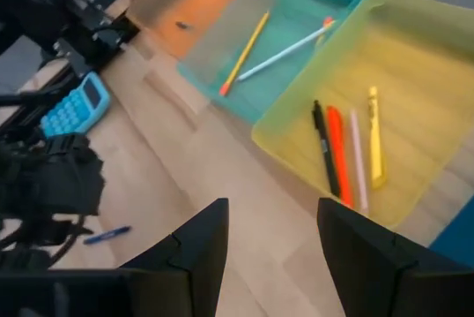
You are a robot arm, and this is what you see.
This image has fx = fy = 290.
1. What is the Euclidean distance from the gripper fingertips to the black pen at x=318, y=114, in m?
Approx. 0.303 m
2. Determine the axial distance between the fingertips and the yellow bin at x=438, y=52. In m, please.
Approx. 0.300 m
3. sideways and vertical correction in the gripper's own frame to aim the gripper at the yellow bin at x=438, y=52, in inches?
9.1 in to the right, 2.2 in up
